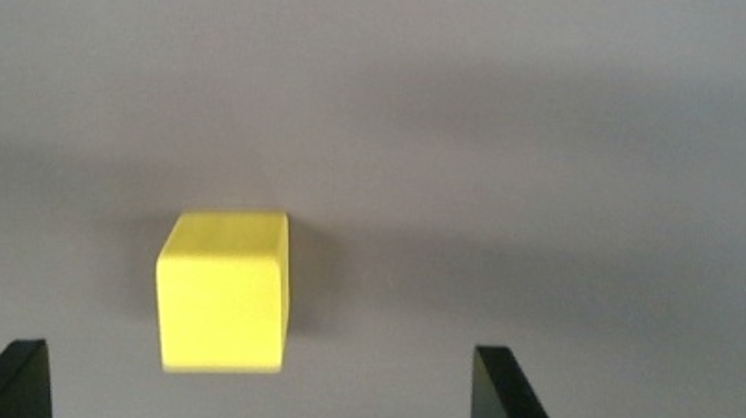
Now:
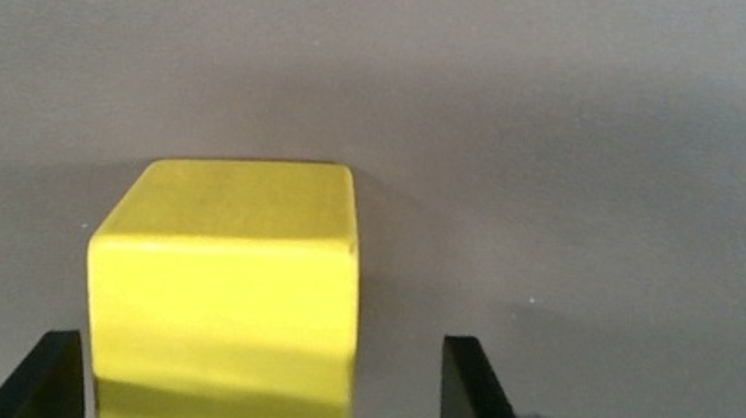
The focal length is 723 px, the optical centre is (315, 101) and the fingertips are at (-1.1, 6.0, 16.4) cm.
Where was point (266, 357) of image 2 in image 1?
[241, 316]
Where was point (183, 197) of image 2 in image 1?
[199, 234]
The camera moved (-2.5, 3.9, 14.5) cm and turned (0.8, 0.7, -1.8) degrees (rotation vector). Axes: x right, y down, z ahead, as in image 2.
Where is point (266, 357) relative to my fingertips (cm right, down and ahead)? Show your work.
Match in image 1: (241, 316)
Lens distortion: small
Without the rotation = (241, 316) rotated by (-0.8, -0.7, 1.8) degrees = (225, 325)
Shift in x = 225 - 266 = -41 px
Pixels from centre = 225 - 315 = -90 px
Depth = (focal length * move right - pixels from centre * move ahead) / shift = (723 * (-2.5) - (-90) * 14.5) / (-41) = (-1807.5 - (-1305)) / (-41) = -502.5 / (-41) = 12.3 cm
Right of the camera = (x - centre x) * depth / focal length = (266 - 315) * 12.3 / 723 = -0.8 cm
Down from the camera = (y - centre y) * depth / focal length = (357 - 101) * 12.3 / 723 = 4.4 cm
From the fingertips = (right, down, depth) - fingertips = (-0.8, 4.4, 12.3) - (-1.1, 6.0, 16.4) = (0.3, -1.6, -4.1) cm
Between the fingers? no
